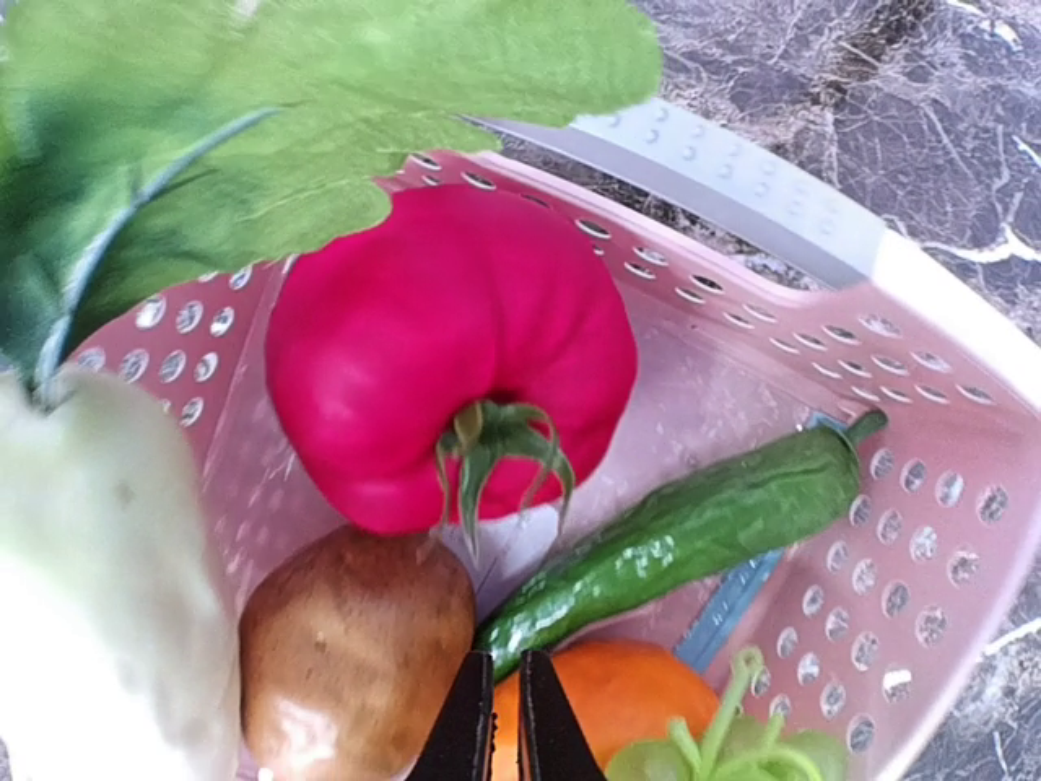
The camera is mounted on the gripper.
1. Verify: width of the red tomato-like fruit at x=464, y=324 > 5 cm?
yes
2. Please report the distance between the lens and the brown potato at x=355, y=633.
Roughly 12.0 cm from the viewpoint.
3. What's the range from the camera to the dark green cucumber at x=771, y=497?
That's 13.0 cm.
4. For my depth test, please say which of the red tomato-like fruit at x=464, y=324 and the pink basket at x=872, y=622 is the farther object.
My answer is the pink basket.
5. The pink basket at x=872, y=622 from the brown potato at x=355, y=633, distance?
Around 12.8 cm.
